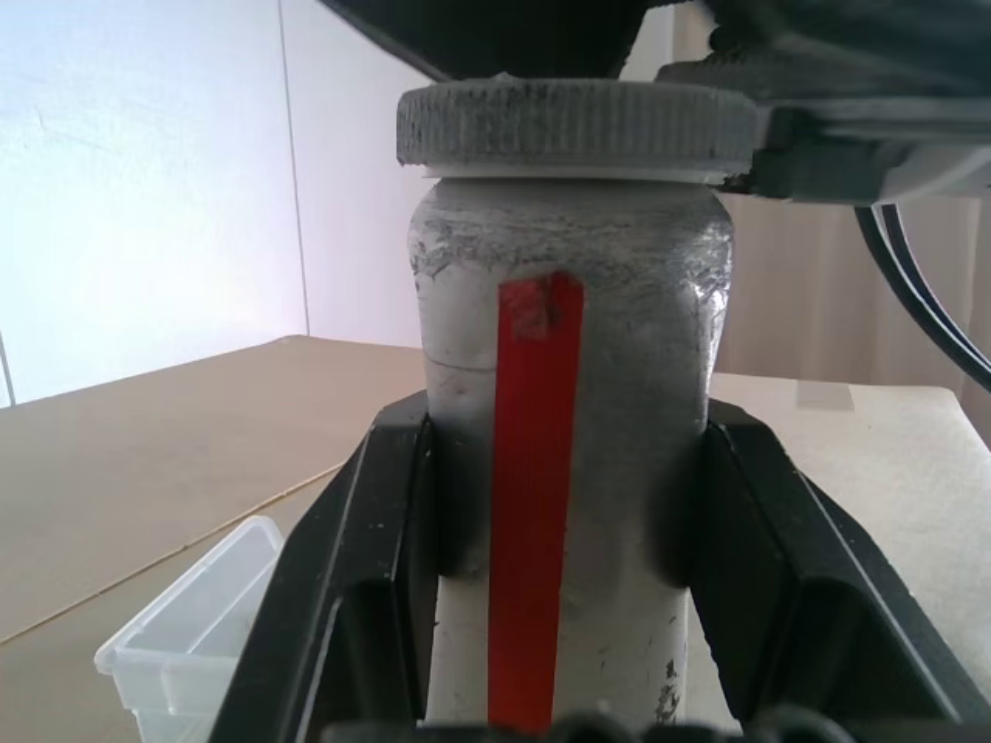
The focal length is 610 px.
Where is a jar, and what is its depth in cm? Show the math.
Location: (565, 466)
Edge pixels: (430, 409), (707, 400)
Size in pixels = sqrt((707 - 430)**2 + (409 - 400)**2) = 277 px
True size ~ 3.5 cm
Depth = focal length * true size / size in pixels = 610 * 3.5 / 277 = 7.7 cm
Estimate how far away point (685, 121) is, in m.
0.064
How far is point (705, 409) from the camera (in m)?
0.077
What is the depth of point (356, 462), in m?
0.075
